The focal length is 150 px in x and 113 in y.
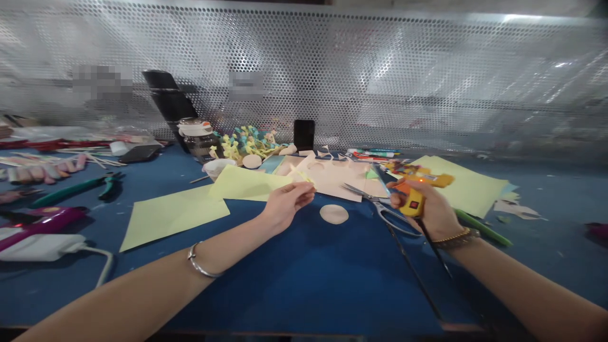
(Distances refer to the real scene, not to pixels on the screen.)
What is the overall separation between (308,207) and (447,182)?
243 millimetres

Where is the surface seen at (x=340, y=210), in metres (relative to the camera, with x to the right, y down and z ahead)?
(0.071, 0.111, 0.316)

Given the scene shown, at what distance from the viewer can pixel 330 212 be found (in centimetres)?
30.8

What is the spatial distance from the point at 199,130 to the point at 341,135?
18.99 inches

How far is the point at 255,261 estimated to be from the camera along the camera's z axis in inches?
8.07

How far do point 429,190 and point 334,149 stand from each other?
42.7 centimetres

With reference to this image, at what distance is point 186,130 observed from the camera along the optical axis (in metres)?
0.409

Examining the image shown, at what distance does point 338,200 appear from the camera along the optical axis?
1.126 feet

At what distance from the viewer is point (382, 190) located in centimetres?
38.2

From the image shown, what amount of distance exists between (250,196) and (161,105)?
0.452m

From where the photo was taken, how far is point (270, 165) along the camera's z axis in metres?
0.489

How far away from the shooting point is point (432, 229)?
22.5cm

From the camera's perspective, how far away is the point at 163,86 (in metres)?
0.415

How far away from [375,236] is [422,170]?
0.569ft

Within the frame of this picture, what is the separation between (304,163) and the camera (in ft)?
1.606

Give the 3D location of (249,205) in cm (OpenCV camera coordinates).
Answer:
(-13.0, 10.6, 34.2)

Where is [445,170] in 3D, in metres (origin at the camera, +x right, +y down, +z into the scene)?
(0.463, 0.001, 0.496)
